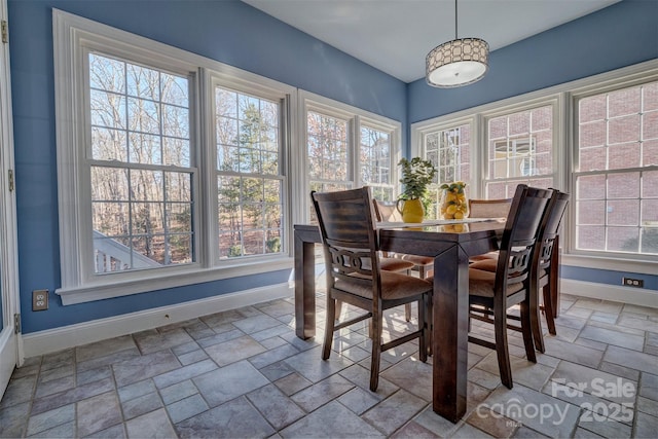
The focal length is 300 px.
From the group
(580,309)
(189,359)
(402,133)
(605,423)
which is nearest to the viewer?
(605,423)

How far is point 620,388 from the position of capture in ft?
5.20

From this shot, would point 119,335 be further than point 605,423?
Yes

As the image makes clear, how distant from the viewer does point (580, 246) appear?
3367mm

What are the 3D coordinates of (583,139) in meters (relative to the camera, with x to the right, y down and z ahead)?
(2.78, -0.88, 3.33)

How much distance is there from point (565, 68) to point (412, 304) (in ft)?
10.2

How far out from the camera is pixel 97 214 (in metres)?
2.29

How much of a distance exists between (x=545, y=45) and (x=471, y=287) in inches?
135

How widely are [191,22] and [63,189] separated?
175 cm

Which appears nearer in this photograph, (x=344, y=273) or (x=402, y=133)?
(x=344, y=273)

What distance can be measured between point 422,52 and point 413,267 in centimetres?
289

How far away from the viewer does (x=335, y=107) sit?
3.81 metres

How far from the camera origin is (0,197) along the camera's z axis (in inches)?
68.6

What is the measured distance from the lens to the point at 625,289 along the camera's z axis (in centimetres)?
298

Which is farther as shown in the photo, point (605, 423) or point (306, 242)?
point (306, 242)

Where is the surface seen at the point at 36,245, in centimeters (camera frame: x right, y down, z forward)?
(-196, 17, 204)

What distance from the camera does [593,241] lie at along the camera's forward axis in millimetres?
3279

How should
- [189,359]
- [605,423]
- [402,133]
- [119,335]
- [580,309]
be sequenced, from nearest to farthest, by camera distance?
[605,423] < [189,359] < [119,335] < [580,309] < [402,133]

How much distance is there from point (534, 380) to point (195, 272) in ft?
8.34

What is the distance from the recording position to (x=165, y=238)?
8.59 feet

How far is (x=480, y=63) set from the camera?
2.23m

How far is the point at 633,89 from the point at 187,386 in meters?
4.65

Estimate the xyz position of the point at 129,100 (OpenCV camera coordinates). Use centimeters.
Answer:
(-160, -96, 244)
